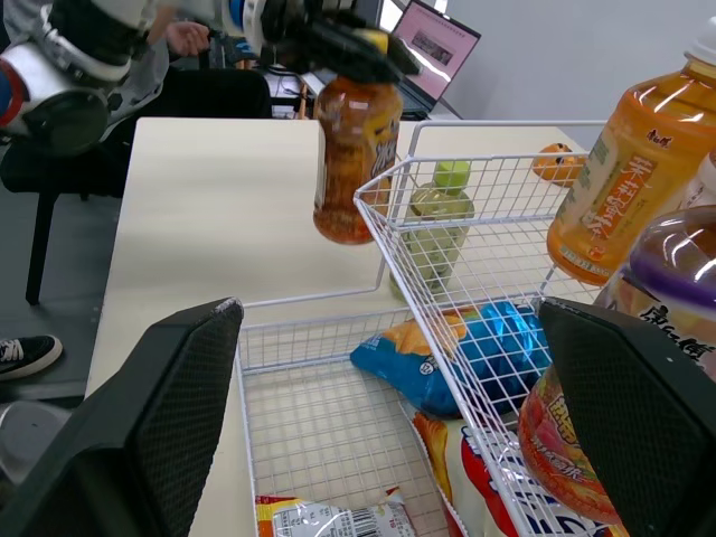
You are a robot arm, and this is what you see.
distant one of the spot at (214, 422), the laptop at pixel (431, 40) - the laptop at pixel (431, 40)
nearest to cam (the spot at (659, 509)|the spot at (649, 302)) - the spot at (659, 509)
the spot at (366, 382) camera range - 372 mm
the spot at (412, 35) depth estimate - 1186 mm
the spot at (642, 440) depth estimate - 68 mm
